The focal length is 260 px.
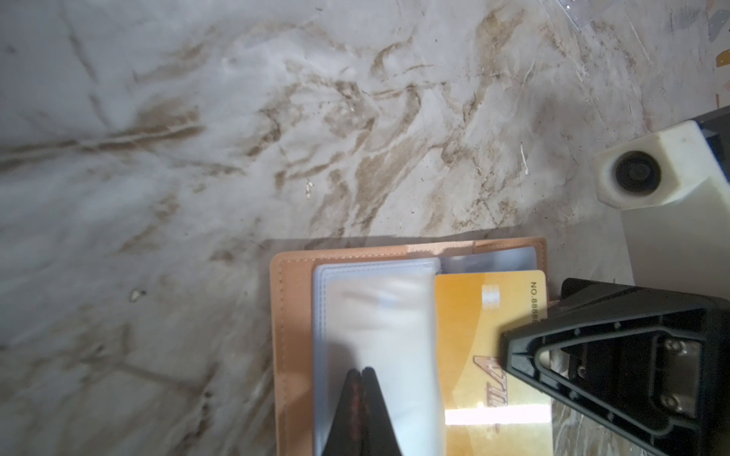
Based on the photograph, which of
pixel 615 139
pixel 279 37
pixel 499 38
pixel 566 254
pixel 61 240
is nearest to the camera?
pixel 61 240

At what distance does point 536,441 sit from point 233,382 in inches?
5.34

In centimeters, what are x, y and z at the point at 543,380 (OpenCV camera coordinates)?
(8.2, 5.8, 11.4)

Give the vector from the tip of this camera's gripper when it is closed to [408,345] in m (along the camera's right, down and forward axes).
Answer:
(0.022, -0.007, 0.019)

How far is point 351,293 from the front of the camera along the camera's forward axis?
105 millimetres

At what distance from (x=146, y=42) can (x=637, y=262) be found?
0.23 m

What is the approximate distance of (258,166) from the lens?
0.313ft

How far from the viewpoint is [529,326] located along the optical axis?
0.387 feet

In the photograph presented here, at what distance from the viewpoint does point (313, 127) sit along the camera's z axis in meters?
0.10

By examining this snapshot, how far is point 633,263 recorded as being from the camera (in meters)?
0.14

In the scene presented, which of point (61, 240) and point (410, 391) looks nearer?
point (61, 240)

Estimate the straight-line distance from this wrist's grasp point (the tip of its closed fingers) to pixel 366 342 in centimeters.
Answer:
1.7

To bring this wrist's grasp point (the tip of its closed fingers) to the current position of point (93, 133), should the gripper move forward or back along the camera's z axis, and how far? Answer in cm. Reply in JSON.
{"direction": "back", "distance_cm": 1.8}

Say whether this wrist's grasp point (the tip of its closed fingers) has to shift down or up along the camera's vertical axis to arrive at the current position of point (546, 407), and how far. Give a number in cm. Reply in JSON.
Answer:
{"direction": "down", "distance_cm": 2.2}

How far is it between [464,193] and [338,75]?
0.279 feet

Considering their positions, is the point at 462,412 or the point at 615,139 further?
the point at 615,139

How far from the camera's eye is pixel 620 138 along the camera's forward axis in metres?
0.23

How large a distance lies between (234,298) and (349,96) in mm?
91

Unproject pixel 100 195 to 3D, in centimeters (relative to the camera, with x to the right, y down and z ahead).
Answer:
(-7.7, -1.3, 7.6)

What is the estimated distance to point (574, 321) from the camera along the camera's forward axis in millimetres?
114

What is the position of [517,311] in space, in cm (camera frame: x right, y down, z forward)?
(7.3, 3.1, 12.0)

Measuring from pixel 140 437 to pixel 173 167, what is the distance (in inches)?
3.12

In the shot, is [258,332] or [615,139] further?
[615,139]

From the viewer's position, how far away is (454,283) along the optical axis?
120 mm

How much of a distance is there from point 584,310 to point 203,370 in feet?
0.53

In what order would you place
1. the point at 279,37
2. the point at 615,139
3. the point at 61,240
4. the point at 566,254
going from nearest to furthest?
the point at 61,240, the point at 279,37, the point at 566,254, the point at 615,139

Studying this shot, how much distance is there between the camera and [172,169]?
3.30 inches
